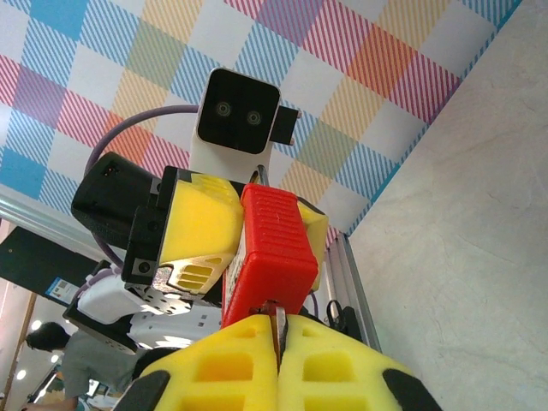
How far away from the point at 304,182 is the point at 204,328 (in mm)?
349

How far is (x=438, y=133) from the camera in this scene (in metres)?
0.518

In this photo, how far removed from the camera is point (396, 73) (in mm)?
571

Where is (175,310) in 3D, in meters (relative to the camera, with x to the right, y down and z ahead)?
(-0.089, 0.098, 0.316)

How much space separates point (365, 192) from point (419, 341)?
35.6cm

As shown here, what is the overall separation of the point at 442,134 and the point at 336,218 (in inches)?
10.22

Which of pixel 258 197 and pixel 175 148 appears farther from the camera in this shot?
pixel 175 148

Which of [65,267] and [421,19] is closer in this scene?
[421,19]

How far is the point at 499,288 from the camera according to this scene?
0.293 m

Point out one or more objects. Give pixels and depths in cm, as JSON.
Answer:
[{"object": "key", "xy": [279, 319], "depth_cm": 8.5}, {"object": "red padlock", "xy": [272, 248], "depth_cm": 9.4}]

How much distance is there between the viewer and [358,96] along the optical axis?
59.0 centimetres

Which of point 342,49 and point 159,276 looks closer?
point 159,276

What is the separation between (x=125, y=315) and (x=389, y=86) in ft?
1.806

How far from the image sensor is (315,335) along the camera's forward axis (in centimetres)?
7.8

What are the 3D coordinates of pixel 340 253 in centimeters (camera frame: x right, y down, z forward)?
(13.4, 8.9, 64.4)

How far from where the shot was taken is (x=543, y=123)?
0.336 metres

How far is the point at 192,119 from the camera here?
2.052 ft

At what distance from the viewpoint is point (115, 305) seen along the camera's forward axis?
0.405 metres
